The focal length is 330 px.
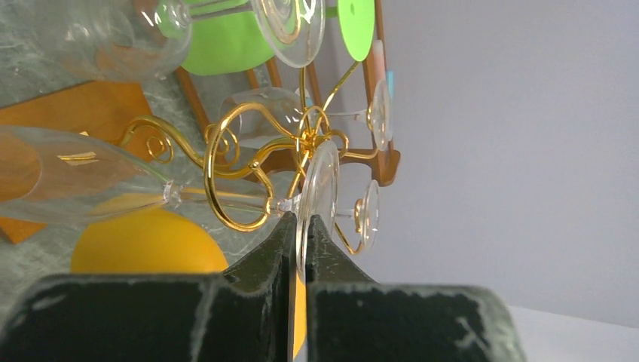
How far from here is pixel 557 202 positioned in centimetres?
69.5

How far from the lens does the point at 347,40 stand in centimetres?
23.2

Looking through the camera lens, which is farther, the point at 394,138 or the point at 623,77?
the point at 394,138

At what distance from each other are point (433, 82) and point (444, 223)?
1.244 ft

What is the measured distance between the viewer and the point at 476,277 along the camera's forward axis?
3.011 feet

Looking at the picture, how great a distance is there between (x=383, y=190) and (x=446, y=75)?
329 millimetres

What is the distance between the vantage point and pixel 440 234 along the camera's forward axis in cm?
86.9

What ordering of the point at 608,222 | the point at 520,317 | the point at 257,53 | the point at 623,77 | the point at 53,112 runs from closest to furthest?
1. the point at 257,53
2. the point at 53,112
3. the point at 623,77
4. the point at 608,222
5. the point at 520,317

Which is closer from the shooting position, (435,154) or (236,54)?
(236,54)

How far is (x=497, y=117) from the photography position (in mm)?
635

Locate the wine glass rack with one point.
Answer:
[210, 167]

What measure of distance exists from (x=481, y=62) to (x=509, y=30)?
65mm

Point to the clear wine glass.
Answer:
(90, 177)

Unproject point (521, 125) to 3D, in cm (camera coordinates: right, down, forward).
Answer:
(39.6, -11.2, 62.7)

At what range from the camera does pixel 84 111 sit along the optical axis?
37.1 centimetres

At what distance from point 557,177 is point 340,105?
0.478 m

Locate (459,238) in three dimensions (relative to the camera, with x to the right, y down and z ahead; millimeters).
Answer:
(371, 147, 854)

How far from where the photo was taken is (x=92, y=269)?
0.223m

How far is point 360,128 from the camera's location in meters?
0.760
